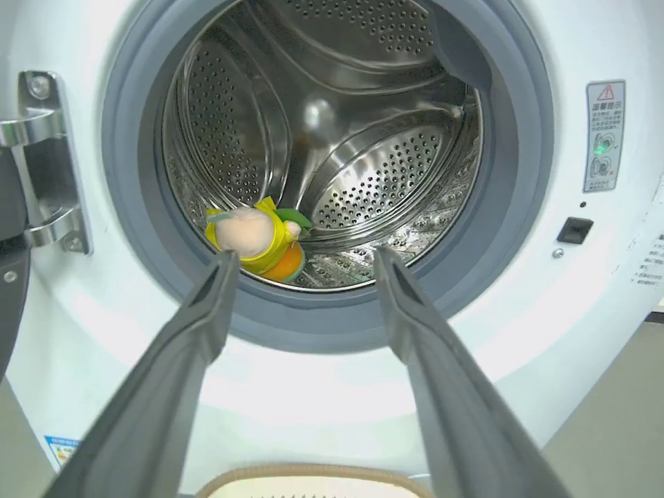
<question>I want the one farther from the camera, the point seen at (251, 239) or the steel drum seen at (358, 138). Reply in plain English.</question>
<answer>Of the point seen at (251, 239) and the steel drum seen at (358, 138), the more remote from the camera is the steel drum.</answer>
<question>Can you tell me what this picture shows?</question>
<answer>A gripper reaches toward an open front-loading washing machine with a small bundle of colourful, soft-looking items lying in its metal drum.</answer>
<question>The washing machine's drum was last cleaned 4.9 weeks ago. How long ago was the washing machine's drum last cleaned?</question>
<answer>4.9 weeks ago</answer>
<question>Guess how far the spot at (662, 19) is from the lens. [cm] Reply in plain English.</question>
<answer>In this image, the depth of the spot at (662, 19) is roughly 19.7 cm.</answer>
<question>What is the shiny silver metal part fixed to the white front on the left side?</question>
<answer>A door hinge</answer>
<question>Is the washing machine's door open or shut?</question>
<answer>Open</answer>
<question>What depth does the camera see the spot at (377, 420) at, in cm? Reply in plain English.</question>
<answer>The spot at (377, 420) has a depth from the camera of 37.1 cm.</answer>
